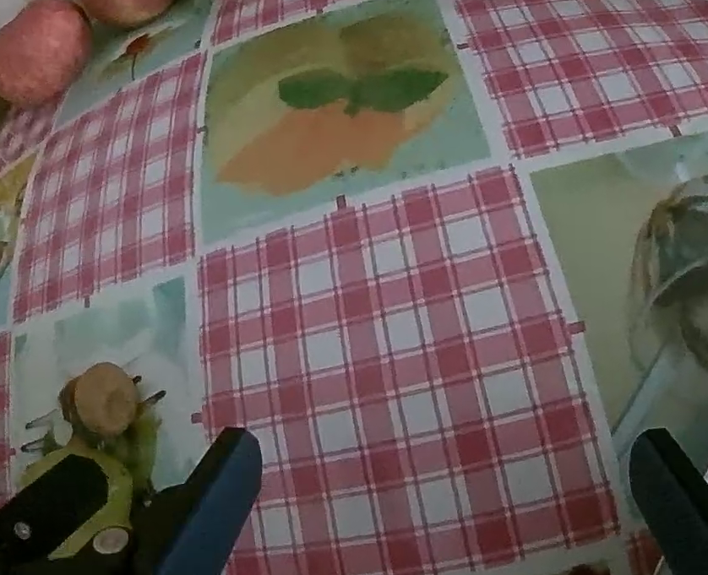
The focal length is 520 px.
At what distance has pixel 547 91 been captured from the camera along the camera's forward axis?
172mm

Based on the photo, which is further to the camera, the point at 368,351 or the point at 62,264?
the point at 62,264

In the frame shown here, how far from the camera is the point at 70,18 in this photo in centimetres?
26.7

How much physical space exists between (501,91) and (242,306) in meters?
0.123

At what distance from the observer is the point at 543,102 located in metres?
0.171

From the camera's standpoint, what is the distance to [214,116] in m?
0.220

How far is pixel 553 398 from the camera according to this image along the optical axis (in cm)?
13.6

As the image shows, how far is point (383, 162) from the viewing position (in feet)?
0.598

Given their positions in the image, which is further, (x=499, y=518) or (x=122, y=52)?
(x=122, y=52)

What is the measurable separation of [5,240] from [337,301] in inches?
8.55

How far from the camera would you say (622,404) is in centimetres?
12.8

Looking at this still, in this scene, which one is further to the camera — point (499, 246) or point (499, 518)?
point (499, 246)

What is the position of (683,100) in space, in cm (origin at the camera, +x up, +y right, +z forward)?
(7.1, 11.8, 15.4)

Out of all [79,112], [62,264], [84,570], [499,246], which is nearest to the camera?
[84,570]

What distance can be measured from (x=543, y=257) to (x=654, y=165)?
53 millimetres

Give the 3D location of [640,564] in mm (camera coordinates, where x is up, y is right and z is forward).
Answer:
(-76, 75, 110)

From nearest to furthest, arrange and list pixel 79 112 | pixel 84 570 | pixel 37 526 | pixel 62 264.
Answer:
pixel 84 570 → pixel 37 526 → pixel 62 264 → pixel 79 112

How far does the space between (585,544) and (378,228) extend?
0.387ft

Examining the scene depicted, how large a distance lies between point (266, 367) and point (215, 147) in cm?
10.2

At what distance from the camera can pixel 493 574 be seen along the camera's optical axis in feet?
0.403

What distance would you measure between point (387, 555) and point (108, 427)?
104mm

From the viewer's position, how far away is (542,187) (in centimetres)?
16.0

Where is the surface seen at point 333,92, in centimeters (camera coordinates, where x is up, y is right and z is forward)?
(8.0, -1.0, 20.3)
